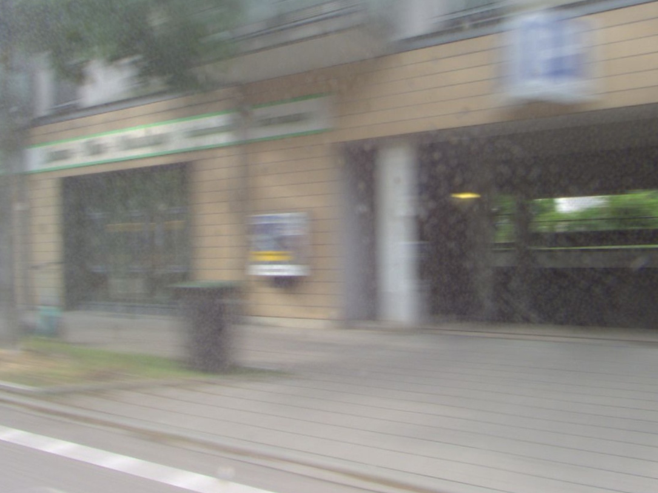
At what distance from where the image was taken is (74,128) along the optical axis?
1314 centimetres

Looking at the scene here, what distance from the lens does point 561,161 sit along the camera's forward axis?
53.4 ft

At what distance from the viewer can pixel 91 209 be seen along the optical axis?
13455 millimetres

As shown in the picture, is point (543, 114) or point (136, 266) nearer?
point (543, 114)

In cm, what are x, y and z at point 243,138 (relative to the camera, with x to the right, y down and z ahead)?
(-154, -186, 1069)

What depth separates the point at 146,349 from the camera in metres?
8.45

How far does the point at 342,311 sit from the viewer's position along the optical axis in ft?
33.0

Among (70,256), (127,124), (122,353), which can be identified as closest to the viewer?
(122,353)

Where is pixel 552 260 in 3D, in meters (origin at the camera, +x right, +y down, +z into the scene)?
(7.65, 0.46, 20.58)

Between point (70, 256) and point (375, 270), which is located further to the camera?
point (70, 256)

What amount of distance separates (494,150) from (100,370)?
9666 mm

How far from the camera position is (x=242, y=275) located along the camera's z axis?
1070 cm

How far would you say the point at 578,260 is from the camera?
66.2 feet

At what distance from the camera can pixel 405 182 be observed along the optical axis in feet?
31.0

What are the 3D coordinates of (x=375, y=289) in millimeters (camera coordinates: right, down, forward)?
(872, 789, 11204)

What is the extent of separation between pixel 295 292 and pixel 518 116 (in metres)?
4.47

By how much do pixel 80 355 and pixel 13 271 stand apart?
4.60ft

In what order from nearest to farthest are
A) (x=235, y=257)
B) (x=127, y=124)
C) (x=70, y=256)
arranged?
(x=235, y=257) < (x=127, y=124) < (x=70, y=256)

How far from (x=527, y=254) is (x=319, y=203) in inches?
348

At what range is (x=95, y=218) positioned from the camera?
13.4 metres

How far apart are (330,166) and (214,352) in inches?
163

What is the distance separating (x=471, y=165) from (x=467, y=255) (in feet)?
7.92
